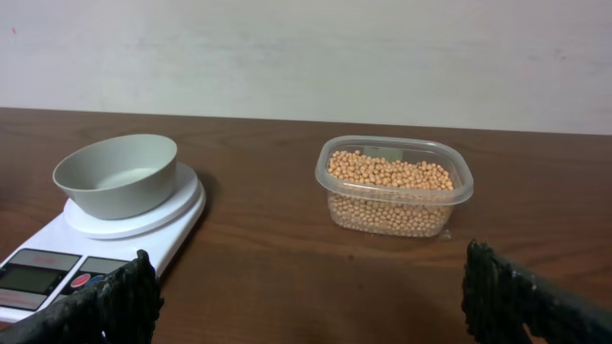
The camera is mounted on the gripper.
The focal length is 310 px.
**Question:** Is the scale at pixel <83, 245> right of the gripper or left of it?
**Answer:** left

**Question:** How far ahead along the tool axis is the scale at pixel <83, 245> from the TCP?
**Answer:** 0.174m

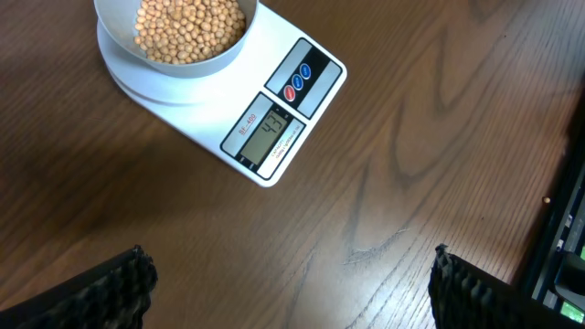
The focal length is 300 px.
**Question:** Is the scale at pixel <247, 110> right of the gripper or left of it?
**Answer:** left

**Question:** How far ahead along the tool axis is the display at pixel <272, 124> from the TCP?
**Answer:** 0.200m

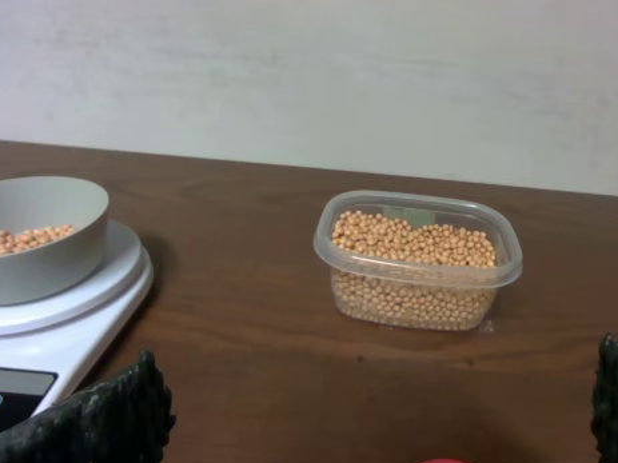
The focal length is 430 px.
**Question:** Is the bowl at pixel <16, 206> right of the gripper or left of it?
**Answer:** left

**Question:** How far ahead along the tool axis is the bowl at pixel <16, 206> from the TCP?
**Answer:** 0.242m

